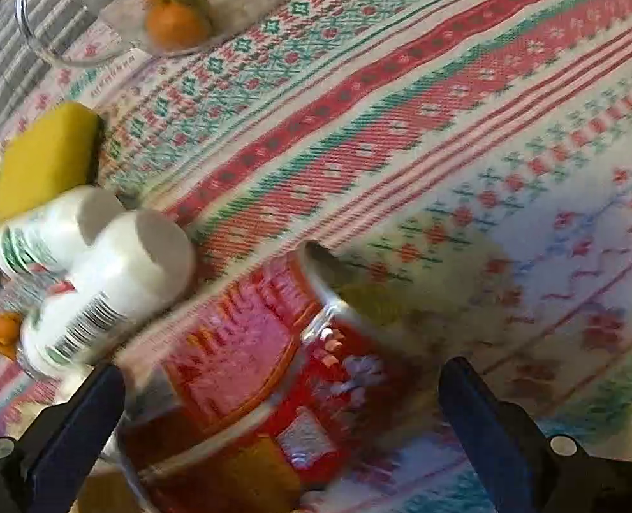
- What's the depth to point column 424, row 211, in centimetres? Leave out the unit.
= 13.0
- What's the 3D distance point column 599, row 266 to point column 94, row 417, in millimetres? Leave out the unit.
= 155
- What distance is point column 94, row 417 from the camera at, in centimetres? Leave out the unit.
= 8.2
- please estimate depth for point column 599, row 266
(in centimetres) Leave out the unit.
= 10.4
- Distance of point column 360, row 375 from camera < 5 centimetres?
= no
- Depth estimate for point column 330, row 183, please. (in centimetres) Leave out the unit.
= 14.5
